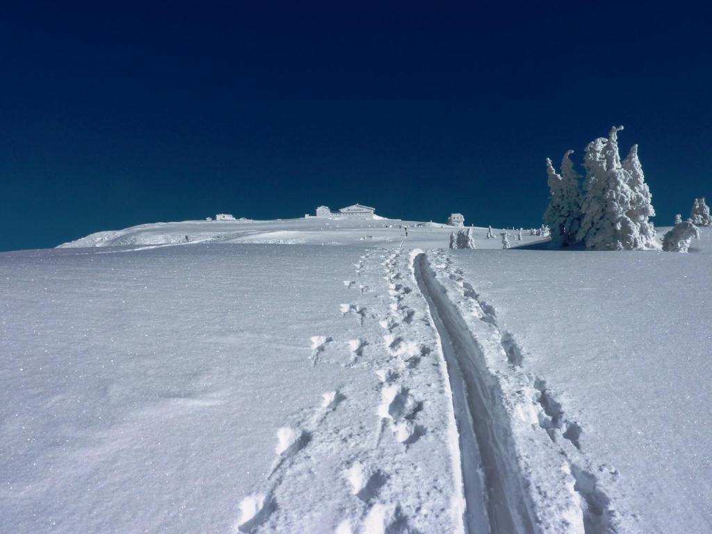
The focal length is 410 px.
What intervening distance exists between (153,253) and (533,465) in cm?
1827

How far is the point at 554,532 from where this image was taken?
3.52 m

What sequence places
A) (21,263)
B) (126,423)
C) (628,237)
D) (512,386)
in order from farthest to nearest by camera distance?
1. (628,237)
2. (21,263)
3. (512,386)
4. (126,423)

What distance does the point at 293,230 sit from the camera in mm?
79125

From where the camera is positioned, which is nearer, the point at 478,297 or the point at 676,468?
the point at 676,468

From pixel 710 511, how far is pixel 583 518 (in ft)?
3.61

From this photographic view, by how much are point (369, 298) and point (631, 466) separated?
6640 millimetres

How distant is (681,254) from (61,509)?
2244 cm

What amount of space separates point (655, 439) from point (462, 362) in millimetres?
2771

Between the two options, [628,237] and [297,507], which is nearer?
[297,507]

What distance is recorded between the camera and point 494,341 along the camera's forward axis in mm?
7355

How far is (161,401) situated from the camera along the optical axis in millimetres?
4922

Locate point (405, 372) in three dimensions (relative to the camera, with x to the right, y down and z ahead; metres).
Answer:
(0.76, 1.61, 6.21)

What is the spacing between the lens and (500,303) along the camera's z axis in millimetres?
9703

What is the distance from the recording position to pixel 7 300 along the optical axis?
25.4 ft

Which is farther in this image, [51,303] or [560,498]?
[51,303]

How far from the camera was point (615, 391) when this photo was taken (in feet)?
18.2

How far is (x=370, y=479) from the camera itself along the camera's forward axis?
4.11m

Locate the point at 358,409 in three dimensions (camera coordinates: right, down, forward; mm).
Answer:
(31, 1805, 5145)

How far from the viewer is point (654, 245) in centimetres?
2955

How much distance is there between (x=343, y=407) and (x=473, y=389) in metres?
2.04

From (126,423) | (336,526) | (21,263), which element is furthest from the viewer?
(21,263)

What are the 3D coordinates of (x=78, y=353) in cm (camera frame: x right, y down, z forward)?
(-396, 124, 582)
